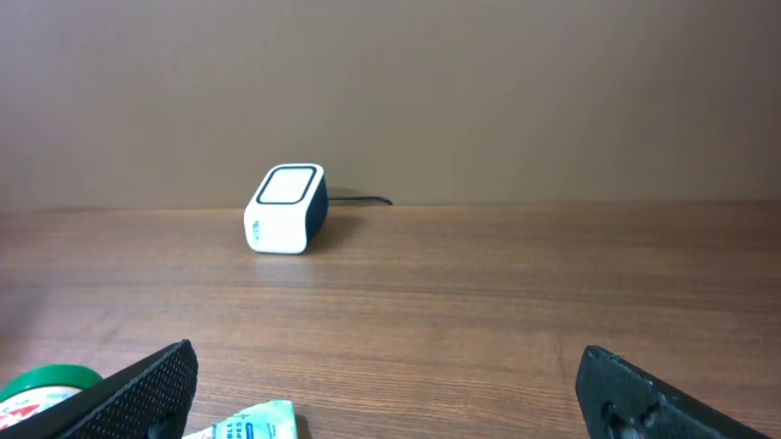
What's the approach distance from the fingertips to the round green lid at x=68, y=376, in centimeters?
13.0 cm.
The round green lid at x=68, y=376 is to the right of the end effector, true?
No.
